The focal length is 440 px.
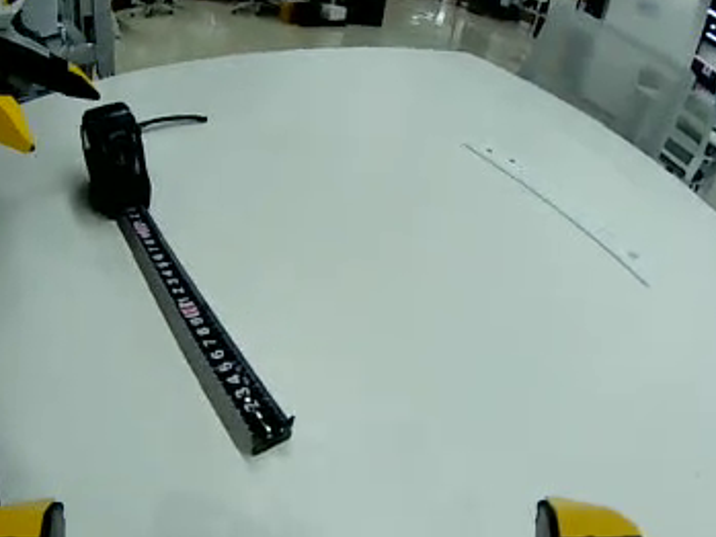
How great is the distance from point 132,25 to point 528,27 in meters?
5.317

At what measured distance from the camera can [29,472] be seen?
0.542 feet

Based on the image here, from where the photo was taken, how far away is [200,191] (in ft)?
1.227

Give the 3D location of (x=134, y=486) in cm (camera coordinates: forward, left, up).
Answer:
(18.0, 11.3, -11.2)

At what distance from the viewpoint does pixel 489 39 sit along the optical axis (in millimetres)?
4846

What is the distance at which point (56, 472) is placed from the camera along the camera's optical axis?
17.1 centimetres

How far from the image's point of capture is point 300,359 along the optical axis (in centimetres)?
26.4

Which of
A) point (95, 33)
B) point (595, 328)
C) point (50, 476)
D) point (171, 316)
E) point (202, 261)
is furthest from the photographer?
point (95, 33)

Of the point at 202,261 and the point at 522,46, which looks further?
the point at 522,46

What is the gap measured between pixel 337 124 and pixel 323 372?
37.1cm

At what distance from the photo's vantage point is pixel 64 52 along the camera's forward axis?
0.857m

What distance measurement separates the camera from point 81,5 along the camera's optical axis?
3.758ft

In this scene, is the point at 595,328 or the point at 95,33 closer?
the point at 595,328

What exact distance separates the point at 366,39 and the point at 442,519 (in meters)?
4.531

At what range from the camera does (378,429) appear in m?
0.239

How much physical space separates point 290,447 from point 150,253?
17.6cm

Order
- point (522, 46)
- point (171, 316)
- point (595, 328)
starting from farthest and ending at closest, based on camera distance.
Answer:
point (522, 46) > point (595, 328) > point (171, 316)

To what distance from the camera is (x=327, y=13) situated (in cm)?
424.1

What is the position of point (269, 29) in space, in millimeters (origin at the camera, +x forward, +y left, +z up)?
(3856, 812, 2441)

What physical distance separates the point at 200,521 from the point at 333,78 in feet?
2.200

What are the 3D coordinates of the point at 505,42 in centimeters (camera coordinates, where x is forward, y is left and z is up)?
(486.1, -198.2, 293.9)

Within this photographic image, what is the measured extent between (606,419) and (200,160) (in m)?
0.436

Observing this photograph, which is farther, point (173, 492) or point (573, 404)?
point (573, 404)
